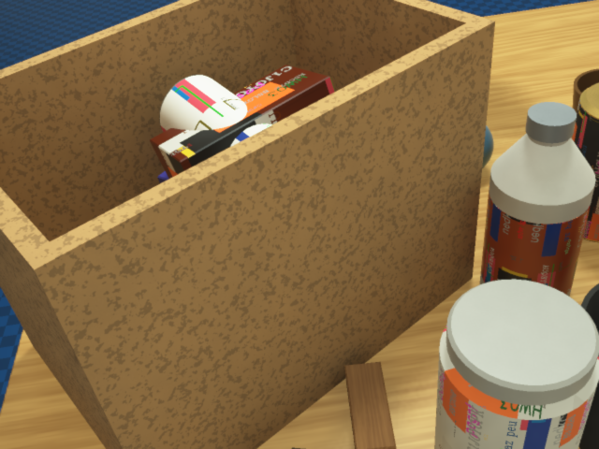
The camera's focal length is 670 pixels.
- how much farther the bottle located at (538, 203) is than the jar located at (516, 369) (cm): 12
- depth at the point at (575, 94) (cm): 59
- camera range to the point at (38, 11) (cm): 365
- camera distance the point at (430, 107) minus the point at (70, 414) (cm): -8
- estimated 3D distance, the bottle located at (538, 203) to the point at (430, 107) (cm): 10
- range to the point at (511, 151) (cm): 46
